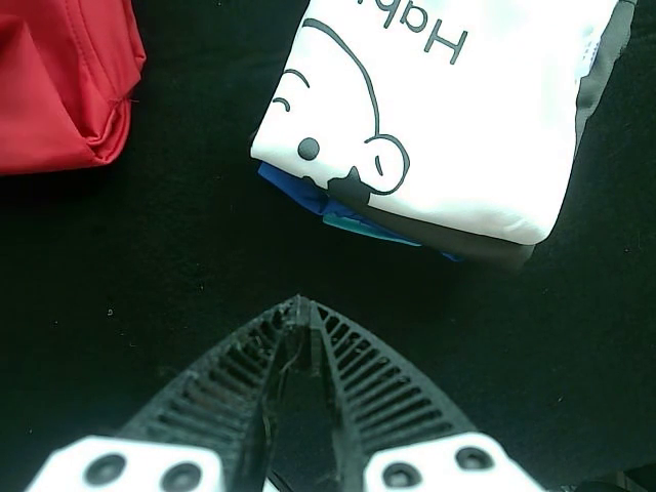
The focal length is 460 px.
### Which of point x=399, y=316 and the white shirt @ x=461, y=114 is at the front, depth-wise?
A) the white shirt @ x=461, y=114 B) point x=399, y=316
A)

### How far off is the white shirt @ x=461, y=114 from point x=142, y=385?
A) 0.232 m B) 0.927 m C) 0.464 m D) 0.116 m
A)

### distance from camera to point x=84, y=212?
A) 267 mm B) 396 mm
A)

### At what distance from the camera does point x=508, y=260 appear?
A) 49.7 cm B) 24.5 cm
B)

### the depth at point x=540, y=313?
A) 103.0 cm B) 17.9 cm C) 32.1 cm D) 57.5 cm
C)

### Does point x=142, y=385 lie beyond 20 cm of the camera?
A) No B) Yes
B)

